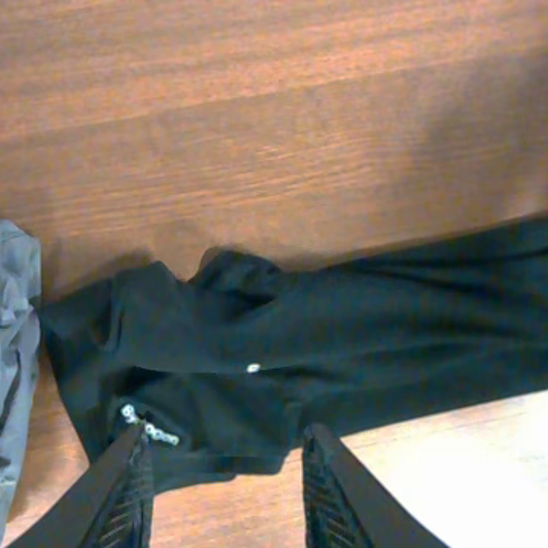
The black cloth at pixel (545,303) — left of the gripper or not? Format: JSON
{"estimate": false}
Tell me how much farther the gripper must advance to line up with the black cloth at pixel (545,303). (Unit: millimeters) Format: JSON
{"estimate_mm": 309}
